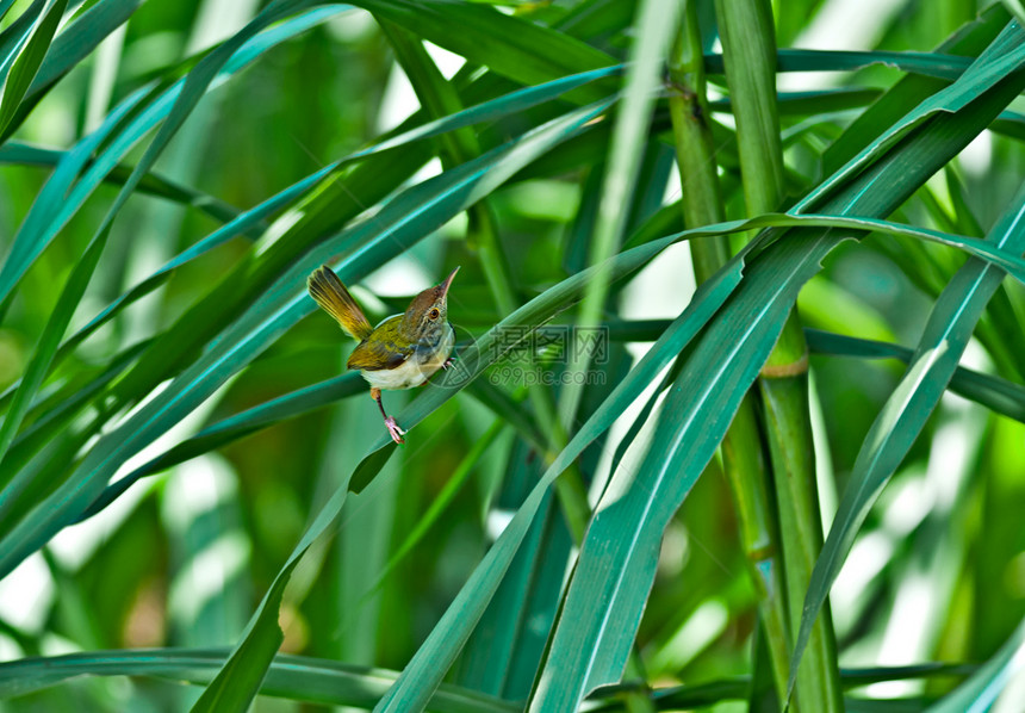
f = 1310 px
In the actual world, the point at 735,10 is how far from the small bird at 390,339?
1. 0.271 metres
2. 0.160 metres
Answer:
1
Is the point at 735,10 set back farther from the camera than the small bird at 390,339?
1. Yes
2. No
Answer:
2
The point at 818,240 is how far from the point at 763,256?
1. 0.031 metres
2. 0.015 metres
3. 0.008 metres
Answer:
1
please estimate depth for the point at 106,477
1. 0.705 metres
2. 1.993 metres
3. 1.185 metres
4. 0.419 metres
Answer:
1
